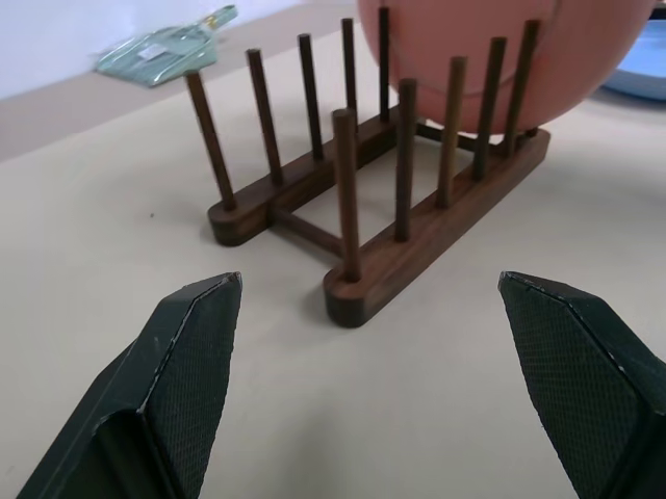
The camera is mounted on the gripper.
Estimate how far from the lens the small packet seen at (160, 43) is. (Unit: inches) Approximately 21.5 inches.
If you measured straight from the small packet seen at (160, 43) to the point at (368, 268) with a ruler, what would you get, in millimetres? The distance is about 521 millimetres.
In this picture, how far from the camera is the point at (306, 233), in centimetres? The point at (306, 233) sits about 22.8 centimetres away.
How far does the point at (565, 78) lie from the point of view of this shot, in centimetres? I'd say 22.9 centimetres.
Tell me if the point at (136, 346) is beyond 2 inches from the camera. yep
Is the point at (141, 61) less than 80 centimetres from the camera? yep
